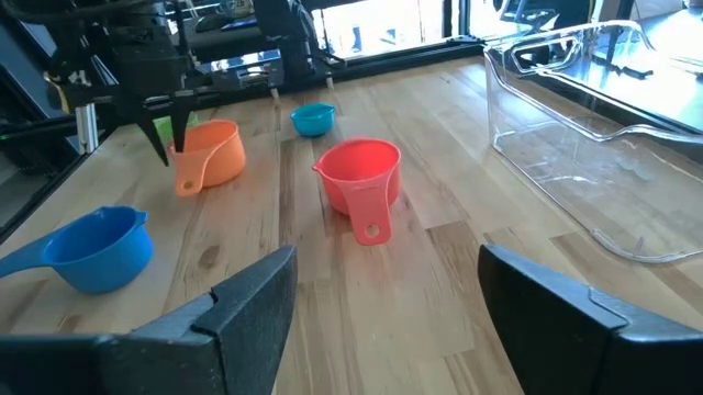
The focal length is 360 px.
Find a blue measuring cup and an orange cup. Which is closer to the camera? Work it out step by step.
Blue measuring cup: pixel (111, 262), depth ≈ 29.1 cm
Orange cup: pixel (211, 160), depth ≈ 40.3 cm
Depths: 29.1 < 40.3
Closer to the camera: blue measuring cup
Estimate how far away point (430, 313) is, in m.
0.25
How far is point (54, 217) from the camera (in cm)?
42.8
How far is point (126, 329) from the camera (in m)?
0.27
